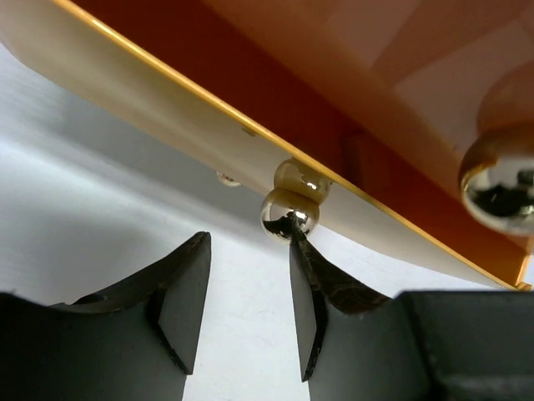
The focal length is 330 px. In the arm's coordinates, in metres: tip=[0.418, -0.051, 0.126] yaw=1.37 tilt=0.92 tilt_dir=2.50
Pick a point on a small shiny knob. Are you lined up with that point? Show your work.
Small shiny knob: pixel (289, 214)
Spot straight below the gripper: (180, 214)
Offset right in the image ≈ 0.007 m
Offset up in the image ≈ 0.014 m
Image right, in the arm's axes = (cos(yaw), sin(yaw)) = (cos(1.37), sin(1.37)) = (0.199, 0.980)
Image up, in the arm's axes = (-sin(yaw), cos(yaw)) = (-0.980, 0.199)
Move = offset right × image right + offset up × image up = 0.007 × (0.199, 0.980) + 0.014 × (-0.980, 0.199) = (-0.012, 0.010) m
New position = tip + move = (0.418, -0.051) + (-0.012, 0.010) = (0.406, -0.041) m
Length of the move = √((-0.012)² + 0.010²) = 0.016 m
Lined up (within 0.02 m)? 0.016 < 0.02, so yes
